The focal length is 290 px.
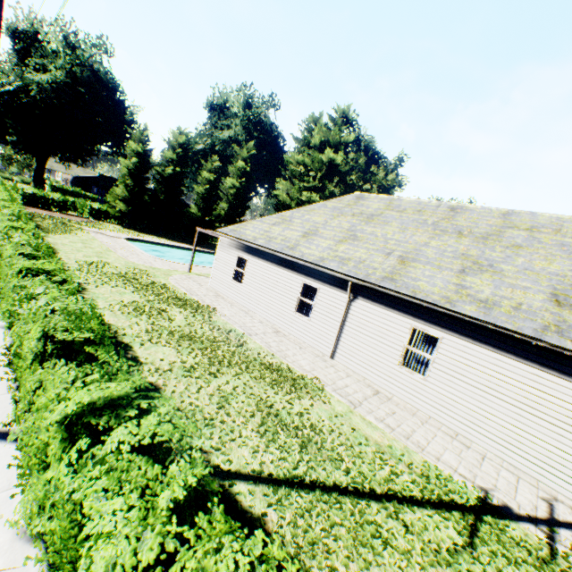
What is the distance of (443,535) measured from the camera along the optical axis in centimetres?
497

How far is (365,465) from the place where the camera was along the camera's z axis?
242 inches

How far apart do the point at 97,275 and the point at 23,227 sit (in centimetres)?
331

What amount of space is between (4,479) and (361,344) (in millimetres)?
9630

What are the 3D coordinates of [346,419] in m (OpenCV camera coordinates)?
(1.61, 3.57, 7.64)

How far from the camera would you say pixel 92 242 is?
21.0m

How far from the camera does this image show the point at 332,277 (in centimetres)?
1184

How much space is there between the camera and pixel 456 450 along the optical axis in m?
7.62

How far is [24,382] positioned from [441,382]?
10008 mm

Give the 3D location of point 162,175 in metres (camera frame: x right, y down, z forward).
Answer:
(-15.64, -13.94, 36.12)

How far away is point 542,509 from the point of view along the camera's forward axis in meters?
6.30

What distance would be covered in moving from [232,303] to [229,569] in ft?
45.0

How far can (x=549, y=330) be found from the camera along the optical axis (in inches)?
292

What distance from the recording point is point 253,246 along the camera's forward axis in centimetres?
1466

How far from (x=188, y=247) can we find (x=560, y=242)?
31630 mm

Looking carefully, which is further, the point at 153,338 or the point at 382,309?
the point at 382,309

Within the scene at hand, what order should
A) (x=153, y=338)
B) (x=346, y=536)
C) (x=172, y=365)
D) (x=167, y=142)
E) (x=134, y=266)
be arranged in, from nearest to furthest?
(x=346, y=536), (x=172, y=365), (x=153, y=338), (x=134, y=266), (x=167, y=142)

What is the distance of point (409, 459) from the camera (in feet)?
22.1

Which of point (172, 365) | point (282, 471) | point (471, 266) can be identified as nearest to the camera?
point (282, 471)

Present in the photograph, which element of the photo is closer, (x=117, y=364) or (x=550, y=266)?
(x=117, y=364)

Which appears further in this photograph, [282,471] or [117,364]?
[282,471]

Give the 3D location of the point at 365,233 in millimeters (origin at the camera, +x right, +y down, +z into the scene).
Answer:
(3651, -2414, 13203)

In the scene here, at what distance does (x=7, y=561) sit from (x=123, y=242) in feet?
82.5
